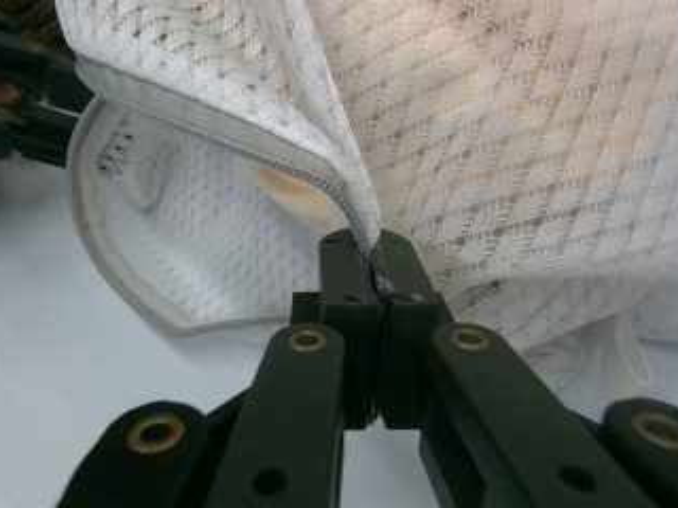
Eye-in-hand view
Input: Q: distance between the netting at pixel column 543, row 159 and the spot at column 257, row 339? In centimeters, please.
Output: My estimate is 11.8 centimeters.
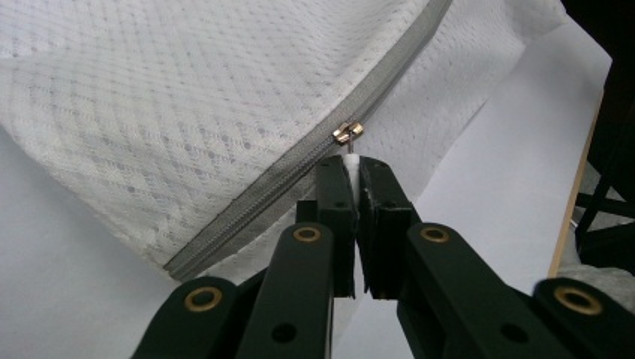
Input: Q: distance between the white sheet at pixel column 508, row 141 and the spot at column 217, row 217? In centimeters, please.
Output: My estimate is 22.3 centimeters.
